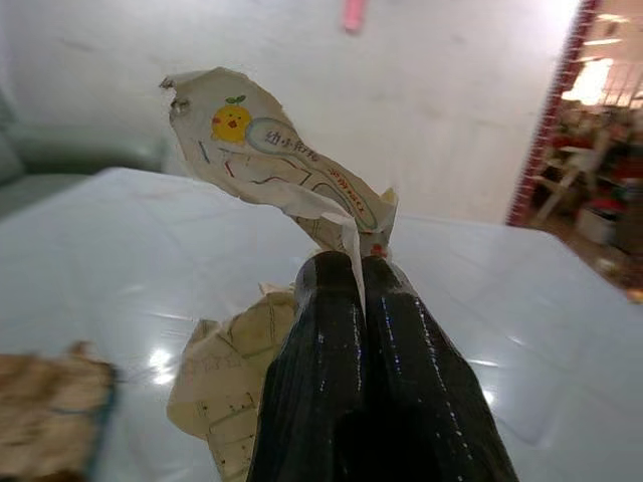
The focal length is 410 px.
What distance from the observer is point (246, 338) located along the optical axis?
0.381ft

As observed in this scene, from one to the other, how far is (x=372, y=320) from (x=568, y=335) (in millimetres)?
436

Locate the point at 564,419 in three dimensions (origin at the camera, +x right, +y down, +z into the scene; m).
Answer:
(0.180, 0.133, 0.303)

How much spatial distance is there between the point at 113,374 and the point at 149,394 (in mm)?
27

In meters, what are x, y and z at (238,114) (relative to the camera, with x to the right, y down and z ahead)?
(-0.023, -0.034, 0.110)

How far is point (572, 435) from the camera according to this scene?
0.288 meters

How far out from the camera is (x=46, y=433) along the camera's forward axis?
216 mm

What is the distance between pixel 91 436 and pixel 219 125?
213mm

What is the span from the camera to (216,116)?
0.110m

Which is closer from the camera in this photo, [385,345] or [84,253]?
[385,345]

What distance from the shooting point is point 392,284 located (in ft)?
0.262

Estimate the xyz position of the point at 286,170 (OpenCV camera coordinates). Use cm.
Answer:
(-1.0, -1.9, 10.9)

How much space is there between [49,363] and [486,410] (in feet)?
0.907

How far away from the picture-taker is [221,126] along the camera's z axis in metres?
0.111

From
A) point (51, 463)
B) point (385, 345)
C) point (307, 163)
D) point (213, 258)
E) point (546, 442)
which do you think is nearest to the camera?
point (385, 345)

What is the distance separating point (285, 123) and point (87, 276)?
1.196 ft

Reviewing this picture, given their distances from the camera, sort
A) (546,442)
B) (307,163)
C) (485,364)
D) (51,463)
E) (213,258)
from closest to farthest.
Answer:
(307,163) → (51,463) → (546,442) → (485,364) → (213,258)

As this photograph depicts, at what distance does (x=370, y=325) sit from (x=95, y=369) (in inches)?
9.80

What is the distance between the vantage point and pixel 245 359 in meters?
0.115

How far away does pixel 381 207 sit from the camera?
0.109m

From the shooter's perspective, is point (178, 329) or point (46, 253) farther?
point (46, 253)

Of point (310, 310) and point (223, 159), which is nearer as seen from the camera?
point (310, 310)

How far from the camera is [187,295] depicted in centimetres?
38.6
